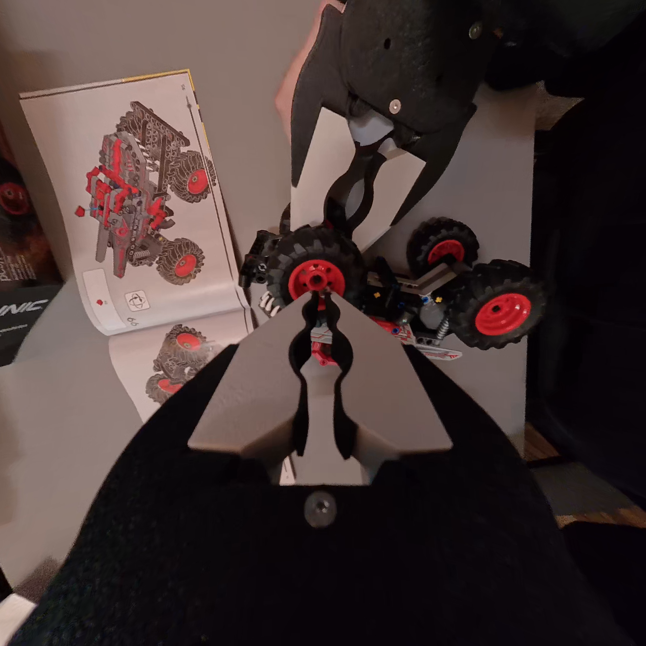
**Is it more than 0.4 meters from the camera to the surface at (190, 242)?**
no

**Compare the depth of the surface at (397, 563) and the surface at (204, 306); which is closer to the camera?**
The surface at (397, 563), I think.

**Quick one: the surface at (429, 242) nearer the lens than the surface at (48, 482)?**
yes

